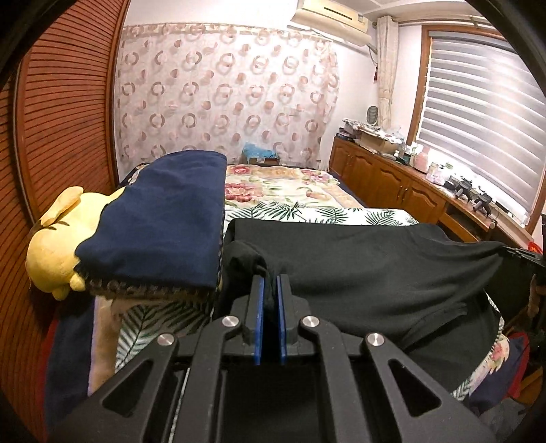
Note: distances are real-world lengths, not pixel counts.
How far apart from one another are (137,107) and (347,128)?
2109mm

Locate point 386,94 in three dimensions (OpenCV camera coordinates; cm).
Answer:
(120.2, -137.7, 162.7)

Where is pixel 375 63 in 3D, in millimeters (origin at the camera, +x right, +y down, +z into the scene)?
(1208, -1897, 1647)

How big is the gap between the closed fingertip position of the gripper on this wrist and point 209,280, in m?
0.07

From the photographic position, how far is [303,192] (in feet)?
4.03

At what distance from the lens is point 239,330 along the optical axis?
72mm

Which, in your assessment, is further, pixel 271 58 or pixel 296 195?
pixel 271 58

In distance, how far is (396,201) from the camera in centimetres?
146.2

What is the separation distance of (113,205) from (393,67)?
2.51m

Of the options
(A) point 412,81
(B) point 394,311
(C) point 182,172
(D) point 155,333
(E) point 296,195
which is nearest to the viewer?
(B) point 394,311

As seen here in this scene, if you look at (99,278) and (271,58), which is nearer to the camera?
(99,278)

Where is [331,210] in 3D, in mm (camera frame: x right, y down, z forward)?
(141, -37, 477)

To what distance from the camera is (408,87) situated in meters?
1.40

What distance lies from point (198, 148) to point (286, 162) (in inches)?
35.64

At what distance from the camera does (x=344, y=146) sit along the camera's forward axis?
2039 mm

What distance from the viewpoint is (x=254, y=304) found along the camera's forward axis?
83 mm

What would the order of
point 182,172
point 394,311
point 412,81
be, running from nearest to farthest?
1. point 394,311
2. point 182,172
3. point 412,81

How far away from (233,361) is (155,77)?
83.60 inches

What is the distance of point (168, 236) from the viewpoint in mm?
196

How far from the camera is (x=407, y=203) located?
1348 millimetres

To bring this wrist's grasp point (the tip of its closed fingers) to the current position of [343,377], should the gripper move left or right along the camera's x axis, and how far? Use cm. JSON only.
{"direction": "right", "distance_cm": 2.1}

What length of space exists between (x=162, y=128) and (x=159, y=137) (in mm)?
88

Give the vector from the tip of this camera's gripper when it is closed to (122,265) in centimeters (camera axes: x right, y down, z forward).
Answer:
(-14.2, 0.3, 3.1)

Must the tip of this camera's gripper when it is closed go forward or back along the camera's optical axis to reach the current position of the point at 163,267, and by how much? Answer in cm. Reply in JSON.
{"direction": "forward", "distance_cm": 4.2}

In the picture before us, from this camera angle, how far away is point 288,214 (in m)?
0.44

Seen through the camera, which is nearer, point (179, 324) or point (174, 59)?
point (179, 324)

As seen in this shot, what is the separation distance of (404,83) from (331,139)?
3.660 ft
